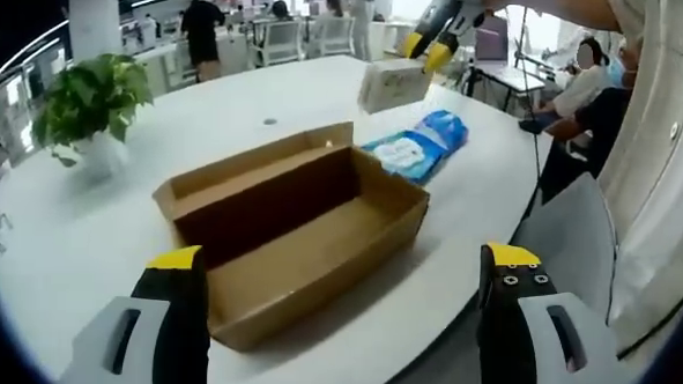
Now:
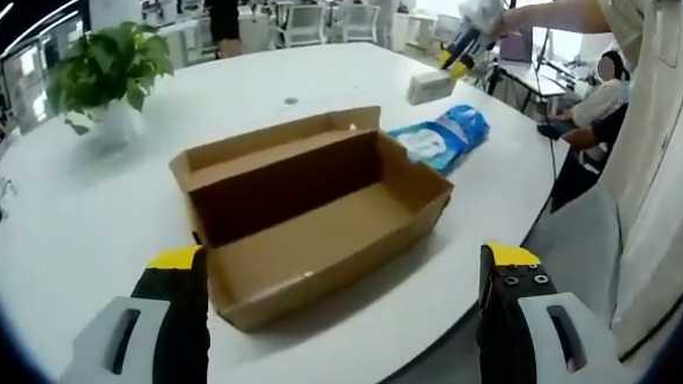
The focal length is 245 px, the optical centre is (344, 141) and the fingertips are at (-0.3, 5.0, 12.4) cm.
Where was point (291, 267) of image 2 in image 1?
[277, 286]
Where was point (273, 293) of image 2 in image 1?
[262, 311]
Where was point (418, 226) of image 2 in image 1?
[396, 238]
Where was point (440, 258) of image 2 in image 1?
[423, 267]
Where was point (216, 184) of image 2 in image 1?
[200, 210]
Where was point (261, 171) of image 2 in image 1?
[243, 195]
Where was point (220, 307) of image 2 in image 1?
[211, 326]
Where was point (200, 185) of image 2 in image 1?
[185, 213]
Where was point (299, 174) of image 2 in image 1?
[278, 195]
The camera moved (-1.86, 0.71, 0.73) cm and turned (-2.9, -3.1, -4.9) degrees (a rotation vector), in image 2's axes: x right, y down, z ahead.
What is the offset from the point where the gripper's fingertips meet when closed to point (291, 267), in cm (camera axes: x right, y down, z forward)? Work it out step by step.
Match in image 1: (277, 286)
Lens distortion: too large to triangulate
Estimated depth ≈ 26.7 cm
Right of the camera ≈ -6.5 cm
Down from the camera ≈ 15.5 cm
From the fingertips = (right, down, depth) - fingertips = (-6.5, 15.5, 26.7) - (-0.3, 5.0, 12.4) = (-6.2, 10.5, 14.3) cm
Between the fingers? no
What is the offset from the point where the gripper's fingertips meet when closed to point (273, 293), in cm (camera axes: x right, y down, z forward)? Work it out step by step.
Match in image 1: (262, 311)
Lens distortion: too large to triangulate
Estimated depth ≈ 16.7 cm
Right of the camera ≈ -5.8 cm
Down from the camera ≈ 12.5 cm
From the fingertips = (right, down, depth) - fingertips = (-5.8, 12.5, 16.7) - (-0.3, 5.0, 12.4) = (-5.5, 7.5, 4.3) cm
Between the fingers? no
